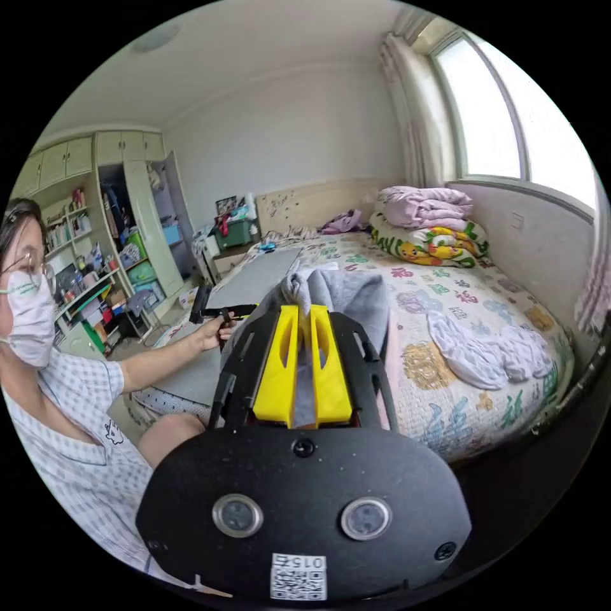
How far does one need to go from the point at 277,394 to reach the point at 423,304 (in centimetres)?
86.0

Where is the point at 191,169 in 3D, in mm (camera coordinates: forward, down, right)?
(2027, -2292, -1874)

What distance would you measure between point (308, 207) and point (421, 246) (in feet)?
5.929

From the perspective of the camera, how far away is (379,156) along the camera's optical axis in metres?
1.787

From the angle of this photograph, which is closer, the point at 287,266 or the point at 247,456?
the point at 247,456

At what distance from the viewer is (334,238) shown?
6.426 ft

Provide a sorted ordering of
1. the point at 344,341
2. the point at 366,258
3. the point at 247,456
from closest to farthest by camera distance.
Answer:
the point at 247,456 < the point at 344,341 < the point at 366,258

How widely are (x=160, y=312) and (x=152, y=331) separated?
391mm

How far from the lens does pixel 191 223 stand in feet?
8.267

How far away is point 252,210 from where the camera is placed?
2.343 metres

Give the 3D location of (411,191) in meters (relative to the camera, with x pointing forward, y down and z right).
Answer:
(0.969, -0.827, 0.738)

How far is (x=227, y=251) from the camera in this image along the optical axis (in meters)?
2.368

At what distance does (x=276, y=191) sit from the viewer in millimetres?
2239

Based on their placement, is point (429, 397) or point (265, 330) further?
point (429, 397)

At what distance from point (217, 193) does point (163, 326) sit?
7.105 feet

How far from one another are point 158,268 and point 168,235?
0.668 metres

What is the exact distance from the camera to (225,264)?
7.437 ft

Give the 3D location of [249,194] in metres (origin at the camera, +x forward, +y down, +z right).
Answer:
(2.252, -1.704, -0.846)

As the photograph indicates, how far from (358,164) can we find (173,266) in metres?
3.286

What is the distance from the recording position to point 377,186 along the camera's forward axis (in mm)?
2037

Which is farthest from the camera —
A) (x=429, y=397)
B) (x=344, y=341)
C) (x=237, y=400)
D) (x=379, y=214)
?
(x=379, y=214)

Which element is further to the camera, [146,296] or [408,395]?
[146,296]

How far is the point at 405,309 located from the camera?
0.718 meters
